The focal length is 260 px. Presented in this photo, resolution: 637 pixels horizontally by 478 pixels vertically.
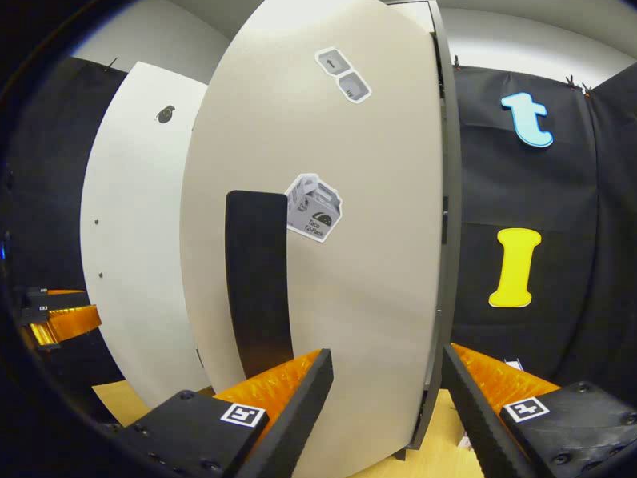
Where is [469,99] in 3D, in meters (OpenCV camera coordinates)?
(0.547, -0.627, 0.722)

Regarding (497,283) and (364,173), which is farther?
(497,283)

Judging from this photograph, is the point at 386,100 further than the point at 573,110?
No

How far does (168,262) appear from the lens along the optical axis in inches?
17.93

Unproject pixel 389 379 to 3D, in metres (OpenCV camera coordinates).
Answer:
(0.080, 0.207, 0.276)

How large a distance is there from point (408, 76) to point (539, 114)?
0.86m

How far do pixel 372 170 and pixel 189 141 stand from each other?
1.408ft

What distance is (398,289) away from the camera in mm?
263

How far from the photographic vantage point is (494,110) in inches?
26.76

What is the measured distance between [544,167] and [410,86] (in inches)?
30.98

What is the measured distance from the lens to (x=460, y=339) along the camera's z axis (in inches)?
30.44

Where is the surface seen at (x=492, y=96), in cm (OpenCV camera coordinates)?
(63.9, -65.0, 67.6)

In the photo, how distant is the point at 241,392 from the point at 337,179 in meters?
0.23

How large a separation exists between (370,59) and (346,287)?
316 mm

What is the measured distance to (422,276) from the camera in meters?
0.26

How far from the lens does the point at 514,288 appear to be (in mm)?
686

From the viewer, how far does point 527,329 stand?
2.155ft

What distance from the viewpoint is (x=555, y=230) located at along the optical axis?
23.86 inches

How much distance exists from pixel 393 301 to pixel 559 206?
2.792 feet

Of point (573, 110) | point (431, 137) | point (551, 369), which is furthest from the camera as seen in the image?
point (551, 369)

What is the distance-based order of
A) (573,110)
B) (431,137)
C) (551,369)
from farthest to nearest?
(551,369), (573,110), (431,137)

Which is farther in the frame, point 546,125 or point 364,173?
point 546,125

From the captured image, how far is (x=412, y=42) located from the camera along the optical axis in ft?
0.77
